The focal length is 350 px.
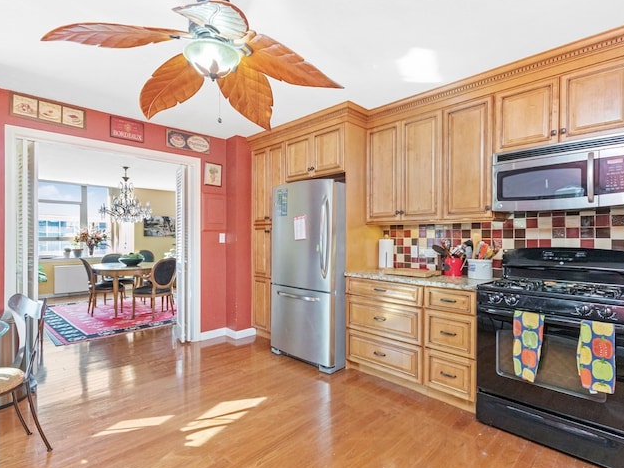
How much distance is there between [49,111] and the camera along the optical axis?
9.50 ft

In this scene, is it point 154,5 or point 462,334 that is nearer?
point 154,5

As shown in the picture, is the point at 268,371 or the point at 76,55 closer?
the point at 76,55

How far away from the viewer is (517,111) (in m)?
2.34

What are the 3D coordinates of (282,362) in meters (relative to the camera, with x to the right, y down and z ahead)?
(-0.27, 1.20, 3.22)

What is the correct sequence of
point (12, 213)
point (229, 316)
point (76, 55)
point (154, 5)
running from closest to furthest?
point (154, 5)
point (76, 55)
point (12, 213)
point (229, 316)

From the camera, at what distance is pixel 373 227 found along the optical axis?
336cm

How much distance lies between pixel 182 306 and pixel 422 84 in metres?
3.23

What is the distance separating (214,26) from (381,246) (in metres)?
2.43

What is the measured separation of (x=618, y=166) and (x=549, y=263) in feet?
2.30

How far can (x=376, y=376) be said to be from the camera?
9.44 feet

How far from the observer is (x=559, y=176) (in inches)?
85.4

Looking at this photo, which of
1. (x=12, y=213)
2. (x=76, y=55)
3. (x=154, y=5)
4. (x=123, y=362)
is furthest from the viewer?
(x=123, y=362)

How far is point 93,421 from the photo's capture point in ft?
7.18

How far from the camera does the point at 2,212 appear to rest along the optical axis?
2653 millimetres

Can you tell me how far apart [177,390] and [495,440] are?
2177mm

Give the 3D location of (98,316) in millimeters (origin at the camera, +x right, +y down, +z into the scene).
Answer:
(-3092, 1194, 4998)

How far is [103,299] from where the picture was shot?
6.35m

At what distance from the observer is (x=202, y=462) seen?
5.90 feet

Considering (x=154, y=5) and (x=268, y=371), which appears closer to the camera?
(x=154, y=5)

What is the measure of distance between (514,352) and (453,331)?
41cm

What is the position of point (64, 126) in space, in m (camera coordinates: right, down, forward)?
(-2.13, -0.93, 2.97)

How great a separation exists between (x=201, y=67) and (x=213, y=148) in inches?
107
